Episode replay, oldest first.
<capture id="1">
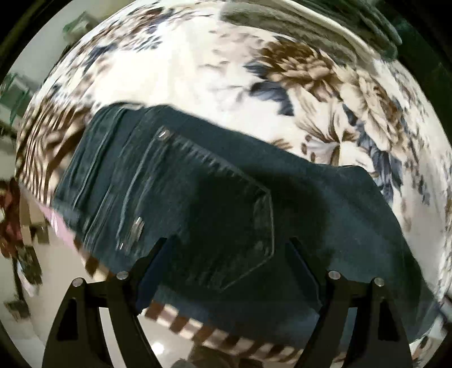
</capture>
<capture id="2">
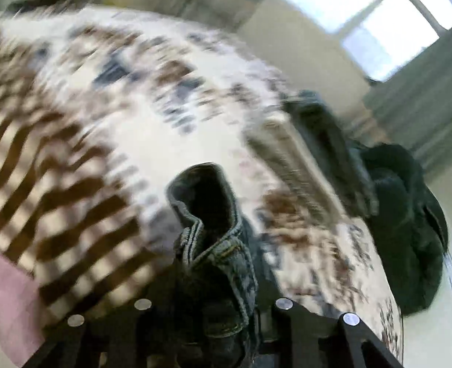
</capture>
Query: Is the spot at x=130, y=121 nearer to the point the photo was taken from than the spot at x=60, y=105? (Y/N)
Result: N
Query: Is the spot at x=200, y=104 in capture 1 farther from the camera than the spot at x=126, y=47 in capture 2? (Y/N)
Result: N
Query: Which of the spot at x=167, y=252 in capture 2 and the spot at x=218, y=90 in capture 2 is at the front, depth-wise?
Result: The spot at x=167, y=252 in capture 2
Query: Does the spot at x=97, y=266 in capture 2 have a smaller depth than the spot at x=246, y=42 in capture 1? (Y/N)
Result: Y
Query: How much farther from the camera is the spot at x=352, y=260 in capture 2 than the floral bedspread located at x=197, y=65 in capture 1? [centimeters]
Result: 29 cm
